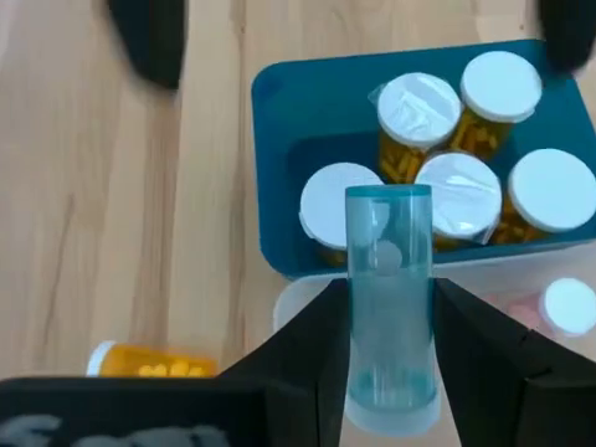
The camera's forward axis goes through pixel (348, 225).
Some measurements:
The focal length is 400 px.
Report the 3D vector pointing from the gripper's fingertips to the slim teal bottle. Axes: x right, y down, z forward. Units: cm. -0.1, -1.3, -1.3
